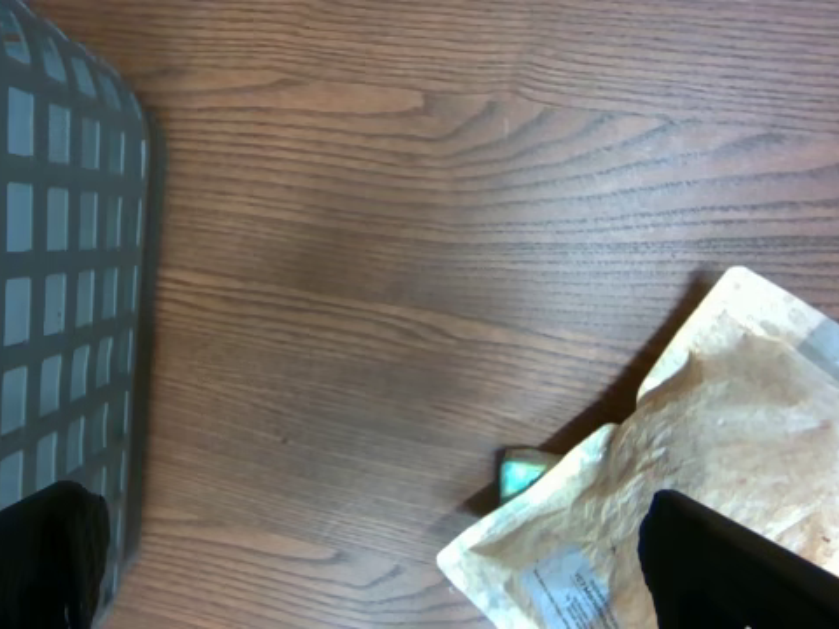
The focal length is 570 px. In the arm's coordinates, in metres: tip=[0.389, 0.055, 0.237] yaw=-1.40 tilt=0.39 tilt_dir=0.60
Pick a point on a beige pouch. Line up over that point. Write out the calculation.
Beige pouch: pixel (775, 420)
Where the gripper would land: (436, 334)
Offset right in the image ≈ 0.146 m
Offset up in the image ≈ -0.023 m
Image right, in the arm's axes = (cos(yaw), sin(yaw)) = (cos(-1.40), sin(-1.40)) = (0.170, -0.985)
Image up, in the arm's axes = (-sin(yaw), cos(yaw)) = (0.985, 0.170)
Move = offset right × image right + offset up × image up = 0.146 × (0.170, -0.985) + (-0.023) × (0.985, 0.170) = (0.002, -0.148) m
New position = tip + move = (0.389, 0.055) + (0.002, -0.148) = (0.391, -0.093) m
Distance to move = √(0.002² + (-0.148)²) = 0.148 m
Lined up before moving (within 0.02 m)? 0.148 ≥ 0.02, so no
